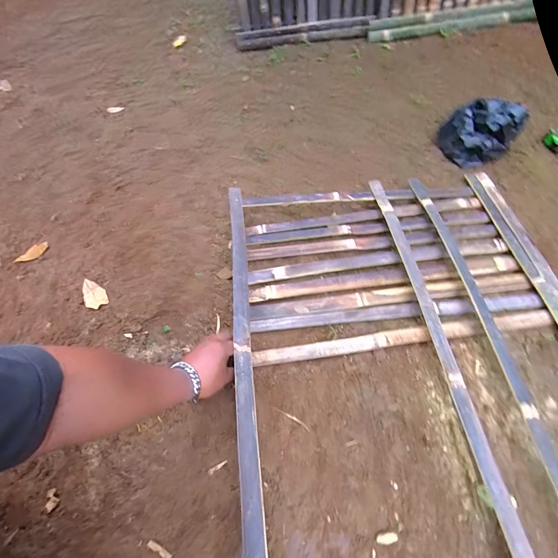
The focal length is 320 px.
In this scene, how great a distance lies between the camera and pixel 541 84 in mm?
1055

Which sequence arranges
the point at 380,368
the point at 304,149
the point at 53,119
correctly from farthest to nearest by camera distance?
the point at 53,119, the point at 304,149, the point at 380,368

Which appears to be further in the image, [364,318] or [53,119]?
[53,119]

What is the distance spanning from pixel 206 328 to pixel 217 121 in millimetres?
706

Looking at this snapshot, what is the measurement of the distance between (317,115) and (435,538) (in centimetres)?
105.5

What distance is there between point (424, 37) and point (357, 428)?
4.553ft

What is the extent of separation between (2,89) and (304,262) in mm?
1455

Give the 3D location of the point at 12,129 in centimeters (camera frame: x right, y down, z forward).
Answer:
(-94.6, -52.9, 114.7)

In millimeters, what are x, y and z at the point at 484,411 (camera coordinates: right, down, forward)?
(353, 227, 555)

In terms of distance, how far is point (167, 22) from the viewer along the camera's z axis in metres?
1.427

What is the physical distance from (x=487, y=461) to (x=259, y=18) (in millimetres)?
1491

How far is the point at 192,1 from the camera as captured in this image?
147.4cm

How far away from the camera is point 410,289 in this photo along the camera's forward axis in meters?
0.669

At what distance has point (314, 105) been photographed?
1047mm

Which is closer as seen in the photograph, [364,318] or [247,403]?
[247,403]

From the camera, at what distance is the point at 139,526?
0.490 m

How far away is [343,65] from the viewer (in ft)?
3.847

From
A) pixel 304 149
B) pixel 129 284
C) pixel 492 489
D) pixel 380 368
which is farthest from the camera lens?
pixel 304 149

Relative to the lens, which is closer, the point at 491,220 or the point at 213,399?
the point at 213,399

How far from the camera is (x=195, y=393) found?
0.482 metres

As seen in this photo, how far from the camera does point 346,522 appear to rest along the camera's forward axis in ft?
1.566

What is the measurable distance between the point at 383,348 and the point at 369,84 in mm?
947

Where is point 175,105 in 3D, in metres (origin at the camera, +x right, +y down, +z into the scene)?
(-0.349, -0.584, 1.089)
